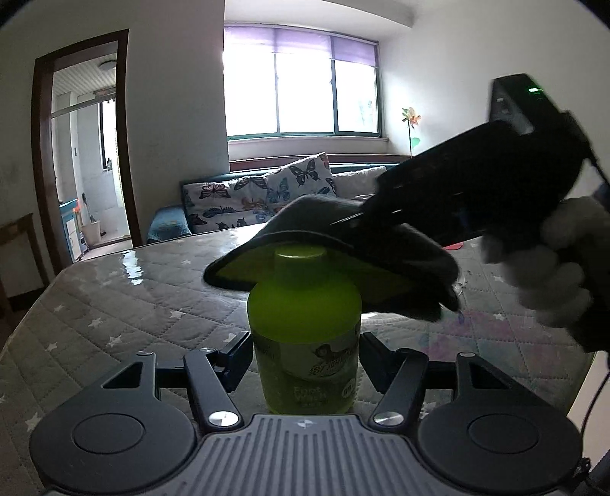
(1) Who is nearer to the camera, the surface at 467,434 or the surface at 208,308?
Solution: the surface at 467,434
(2) how far between the desk at 114,305 and the printed label at 313,366
Solution: Roughly 34.6 cm in a straight line.
(3) Which one is farther, camera-wise: the lime-green bottle at 303,324 or the desk at 114,305?
Solution: I'd go with the desk.
